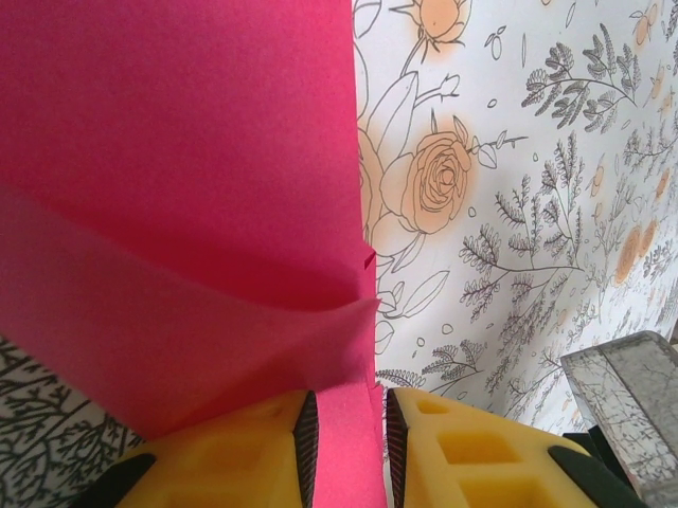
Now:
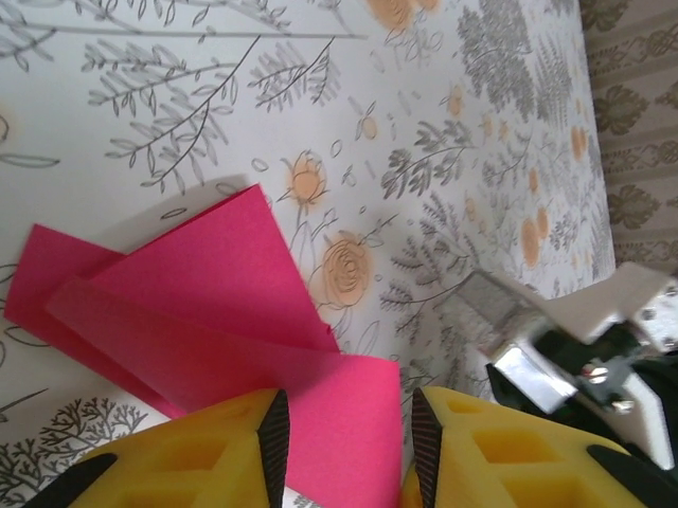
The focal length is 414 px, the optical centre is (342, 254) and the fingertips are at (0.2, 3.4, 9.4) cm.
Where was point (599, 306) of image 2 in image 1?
out of view
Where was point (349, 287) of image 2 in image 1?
[433, 205]
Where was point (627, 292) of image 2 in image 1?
out of view
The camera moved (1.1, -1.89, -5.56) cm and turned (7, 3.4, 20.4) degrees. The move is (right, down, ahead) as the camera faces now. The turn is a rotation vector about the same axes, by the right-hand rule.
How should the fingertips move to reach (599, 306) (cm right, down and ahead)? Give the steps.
Match in image 1: out of view, so can't triangulate
Estimated depth ≈ 12.2 cm
Right of the camera = (x - centre x) · depth / focal length = (599 - 342) · 12.2 / 414 = 7.6 cm
Down from the camera = (y - centre y) · depth / focal length = (306 - 254) · 12.2 / 414 = 1.5 cm
Offset = (right, down, depth) - fingertips = (7.6, 1.5, 12.2) - (0.2, 3.4, 9.4) = (7.4, -1.9, 2.8) cm
Would closing now pinch that exact spot? no
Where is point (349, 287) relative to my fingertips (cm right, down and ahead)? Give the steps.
Match in image 1: (433, 205)
Lens distortion: small
Without the rotation = (433, 205) rotated by (-7, -3.4, -20.4) degrees = (394, 231)
Disparity in y = 231 - 287 = -56 px
Pixels from centre = 231 - 254 = -23 px
Depth = (focal length · move down - pixels from centre · move ahead) / disparity = (414 · (-1.89) - (-23) · (-5.56)) / (-56) = (-782.46 - 127.88) / (-56) = -910.34 / (-56) = 16.3 cm
Right of the camera = (x - centre x) · depth / focal length = (349 - 342) · 16.3 / 414 = 0.3 cm
Down from the camera = (y - centre y) · depth / focal length = (287 - 254) · 16.3 / 414 = 1.3 cm
Offset = (right, down, depth) - fingertips = (0.3, 1.3, 16.3) - (0.2, 3.4, 9.4) = (0.1, -2.1, 6.9) cm
Would closing now pinch that exact spot? no
